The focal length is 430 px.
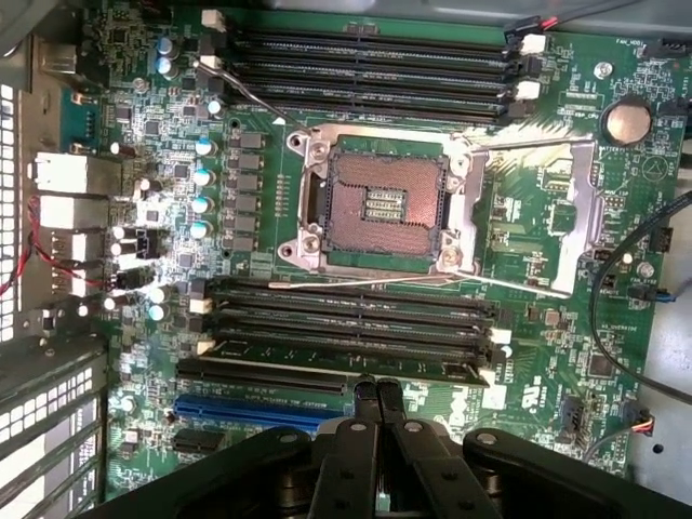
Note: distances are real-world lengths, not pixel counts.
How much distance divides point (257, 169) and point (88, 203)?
0.08 metres

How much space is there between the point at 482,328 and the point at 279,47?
6.74 inches

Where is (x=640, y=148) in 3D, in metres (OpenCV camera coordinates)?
(0.144, -0.057, 0.205)

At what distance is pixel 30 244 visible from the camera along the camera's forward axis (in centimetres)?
19.5

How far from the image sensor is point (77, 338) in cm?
22.4

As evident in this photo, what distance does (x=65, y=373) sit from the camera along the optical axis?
200 mm

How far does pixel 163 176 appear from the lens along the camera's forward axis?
220mm

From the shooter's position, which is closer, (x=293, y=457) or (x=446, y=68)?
(x=293, y=457)

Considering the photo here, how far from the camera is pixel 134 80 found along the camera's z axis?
21.4 cm

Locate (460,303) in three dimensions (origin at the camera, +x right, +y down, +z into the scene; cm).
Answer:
(5.8, 2.0, 21.5)

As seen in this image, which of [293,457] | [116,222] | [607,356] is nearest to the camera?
[293,457]

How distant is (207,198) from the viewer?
21.6 centimetres

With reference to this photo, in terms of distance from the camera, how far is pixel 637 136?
0.661 ft

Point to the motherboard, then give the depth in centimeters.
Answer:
[529,205], 21.2 centimeters

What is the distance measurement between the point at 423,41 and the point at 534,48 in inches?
2.00

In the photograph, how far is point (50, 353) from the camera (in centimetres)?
20.6

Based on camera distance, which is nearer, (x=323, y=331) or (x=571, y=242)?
(x=571, y=242)

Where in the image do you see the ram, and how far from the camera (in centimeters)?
(343,355), 21.5 centimeters

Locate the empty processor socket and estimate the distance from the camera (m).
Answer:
[380, 205], 0.215 m

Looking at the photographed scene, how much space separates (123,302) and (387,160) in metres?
0.16
